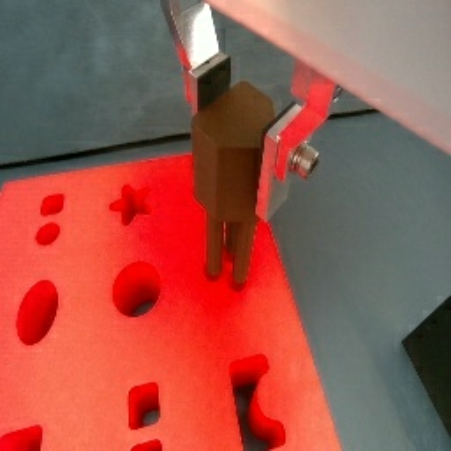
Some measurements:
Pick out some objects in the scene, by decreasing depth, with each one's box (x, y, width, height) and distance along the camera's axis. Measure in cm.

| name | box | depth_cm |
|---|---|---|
| black block | [403, 298, 48, 137] | 21.6 |
| red board with holes | [0, 157, 340, 294] | 18.6 |

